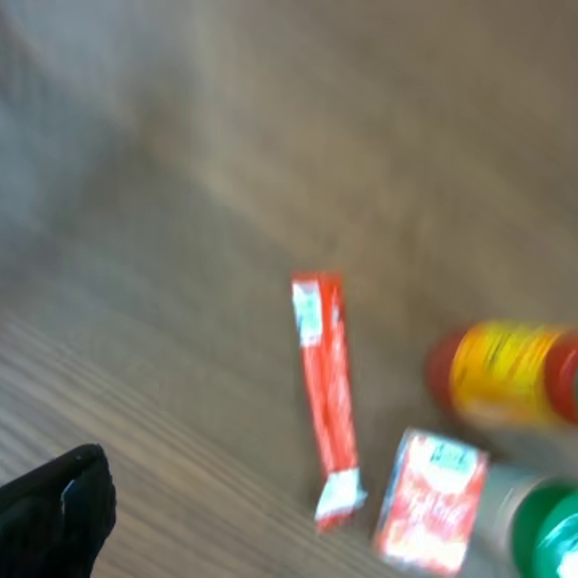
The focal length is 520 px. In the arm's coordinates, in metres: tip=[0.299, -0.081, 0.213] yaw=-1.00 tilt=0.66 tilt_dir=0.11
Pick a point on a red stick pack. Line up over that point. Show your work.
Red stick pack: at (317, 286)
Where the gripper would land: (239, 391)
Gap right in the picture: about 0.046 m
Gap up in the picture: about 0.063 m
Picture right, in the arm's axes = (cos(yaw), sin(yaw)) = (cos(-1.00), sin(-1.00)) = (0.540, -0.841)
Picture up, in the arm's axes = (-sin(yaw), cos(yaw)) = (0.841, 0.540)
Move = gap right * picture right + gap up * picture up = 0.046 * (0.540, -0.841) + 0.063 * (0.841, 0.540) = (0.078, -0.005) m
Goal = tip + move = (0.299, -0.081) + (0.078, -0.005) = (0.377, -0.086) m
Length of the move = sqrt(0.078^2 + (-0.005)^2) = 0.078 m
Already lined up (within 0.02 m)? 0.078 >= 0.02, so no
